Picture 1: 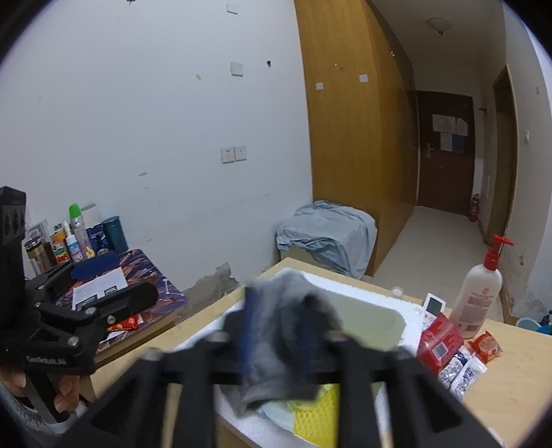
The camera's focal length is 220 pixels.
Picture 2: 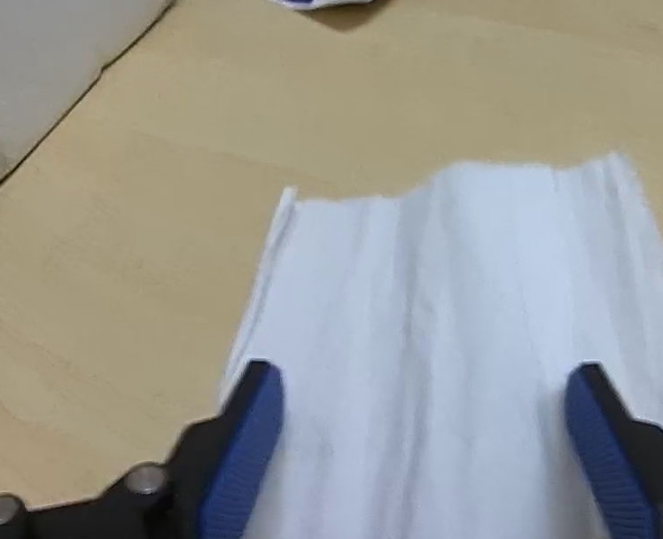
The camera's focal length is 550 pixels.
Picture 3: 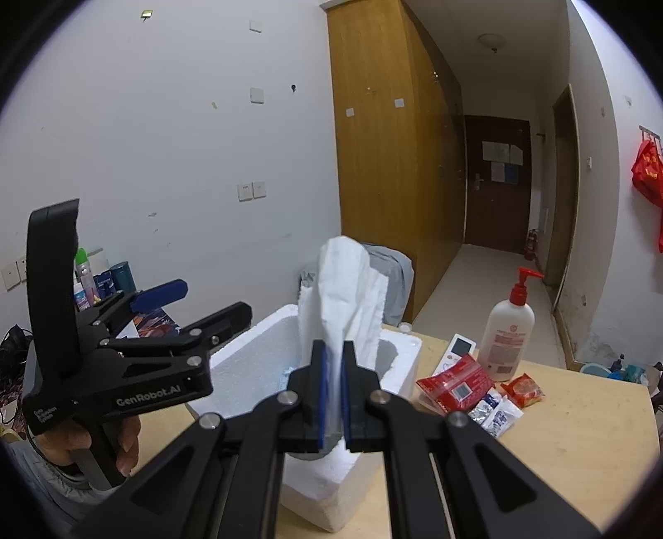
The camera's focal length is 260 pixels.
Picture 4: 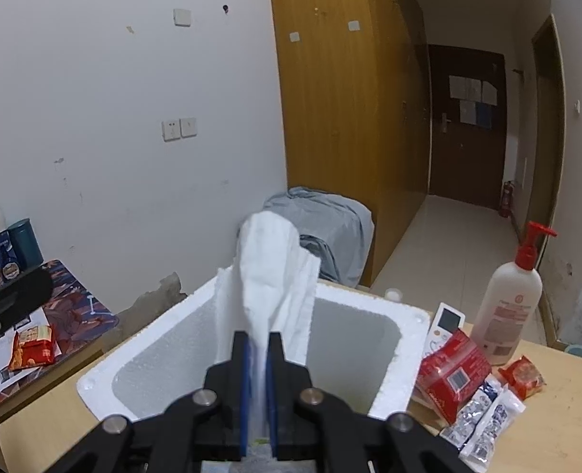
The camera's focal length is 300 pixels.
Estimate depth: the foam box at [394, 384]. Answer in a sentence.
The range from the camera to the foam box at [394, 384] is 5.4 in.
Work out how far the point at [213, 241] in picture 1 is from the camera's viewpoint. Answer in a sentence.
From where the picture was taken, the point at [213, 241] in picture 1 is about 46.9 in away.
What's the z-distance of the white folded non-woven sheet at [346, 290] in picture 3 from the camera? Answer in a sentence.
Looking through the camera, the white folded non-woven sheet at [346, 290] in picture 3 is about 5.6 in away.
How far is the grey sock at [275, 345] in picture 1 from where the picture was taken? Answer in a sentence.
The z-distance from the camera to the grey sock at [275, 345] in picture 1 is 4.0 in.
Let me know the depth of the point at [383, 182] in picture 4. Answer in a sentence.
The range from the camera to the point at [383, 182] in picture 4 is 64.3 in.
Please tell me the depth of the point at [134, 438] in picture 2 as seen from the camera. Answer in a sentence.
Measured from the camera, the point at [134, 438] in picture 2 is 5.6 in away.
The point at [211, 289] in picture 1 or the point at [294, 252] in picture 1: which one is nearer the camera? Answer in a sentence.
The point at [211, 289] in picture 1 and the point at [294, 252] in picture 1 differ in depth, and the closer of them is the point at [211, 289] in picture 1.
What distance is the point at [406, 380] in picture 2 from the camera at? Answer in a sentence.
The distance from the camera to the point at [406, 380] in picture 2 comes out to 5.4 in.
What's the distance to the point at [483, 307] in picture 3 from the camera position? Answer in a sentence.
As far as I can tell, the point at [483, 307] in picture 3 is 76.3 in from the camera.
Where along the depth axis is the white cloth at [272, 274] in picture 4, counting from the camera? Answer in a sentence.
The white cloth at [272, 274] in picture 4 appears at a camera distance of 5.5 in.
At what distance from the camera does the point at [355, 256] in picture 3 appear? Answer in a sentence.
The point at [355, 256] in picture 3 lies at roughly 6.4 in from the camera.
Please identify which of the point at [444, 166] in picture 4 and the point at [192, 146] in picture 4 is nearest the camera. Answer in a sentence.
In the comparison between the point at [444, 166] in picture 4 and the point at [192, 146] in picture 4, the closer to the camera is the point at [192, 146] in picture 4.
